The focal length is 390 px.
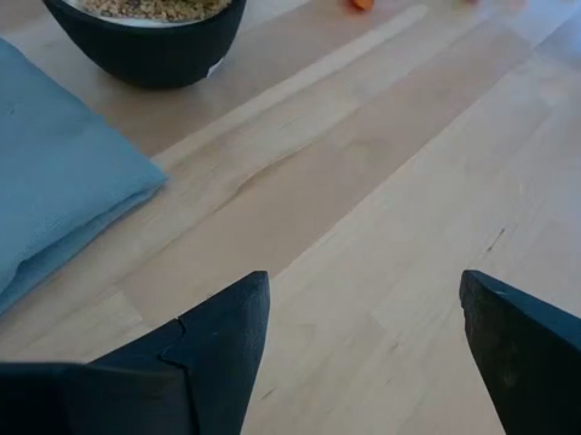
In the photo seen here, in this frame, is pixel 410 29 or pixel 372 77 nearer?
pixel 372 77

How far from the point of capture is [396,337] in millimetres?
206

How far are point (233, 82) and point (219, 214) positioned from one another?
0.097 metres

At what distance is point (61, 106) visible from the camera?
0.215 meters

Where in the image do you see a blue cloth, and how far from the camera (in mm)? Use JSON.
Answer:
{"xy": [12, 181], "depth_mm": 189}

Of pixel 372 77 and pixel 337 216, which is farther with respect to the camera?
pixel 372 77

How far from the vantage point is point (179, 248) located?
8.19 inches

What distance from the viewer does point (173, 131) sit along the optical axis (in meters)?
0.239

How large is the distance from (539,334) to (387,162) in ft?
0.661

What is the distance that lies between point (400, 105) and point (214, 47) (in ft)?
0.450

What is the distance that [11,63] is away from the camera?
0.217 metres

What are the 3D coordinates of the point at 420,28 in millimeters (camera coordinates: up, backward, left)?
(161, -325, -111)

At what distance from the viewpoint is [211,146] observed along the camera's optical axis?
0.238 metres

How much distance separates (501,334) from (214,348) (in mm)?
58

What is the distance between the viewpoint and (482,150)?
277mm

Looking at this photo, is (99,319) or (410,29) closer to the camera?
(99,319)

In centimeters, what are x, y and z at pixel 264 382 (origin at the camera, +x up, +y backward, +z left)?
(-7.9, -18.6, 1.2)

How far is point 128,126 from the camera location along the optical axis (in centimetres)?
23.4
